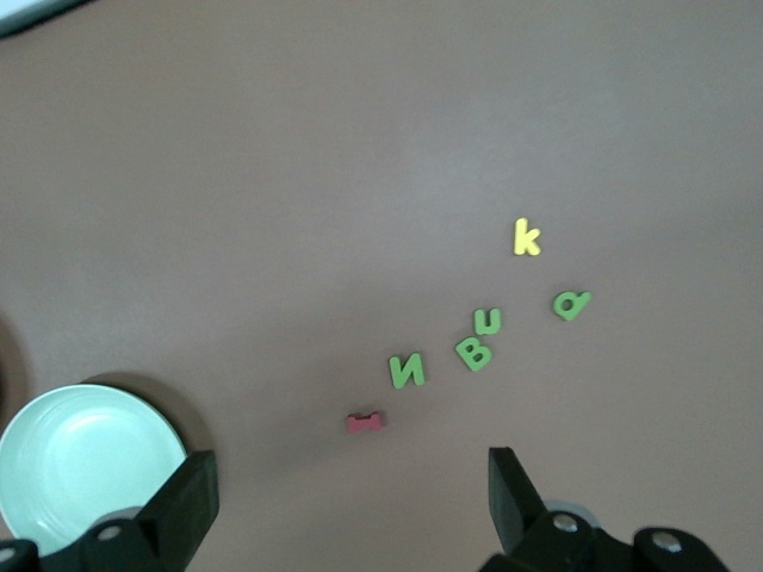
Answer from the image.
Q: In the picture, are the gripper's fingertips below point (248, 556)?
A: no
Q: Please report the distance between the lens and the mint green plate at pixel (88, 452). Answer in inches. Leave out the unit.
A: 18.5
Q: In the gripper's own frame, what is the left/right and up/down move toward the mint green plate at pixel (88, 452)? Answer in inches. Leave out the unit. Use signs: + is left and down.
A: [+11.4, +5.7]
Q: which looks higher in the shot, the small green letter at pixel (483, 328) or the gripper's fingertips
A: the small green letter at pixel (483, 328)
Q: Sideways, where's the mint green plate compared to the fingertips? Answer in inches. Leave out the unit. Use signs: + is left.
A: +11.4
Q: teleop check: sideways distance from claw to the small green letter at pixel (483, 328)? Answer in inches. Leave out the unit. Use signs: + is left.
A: -4.2
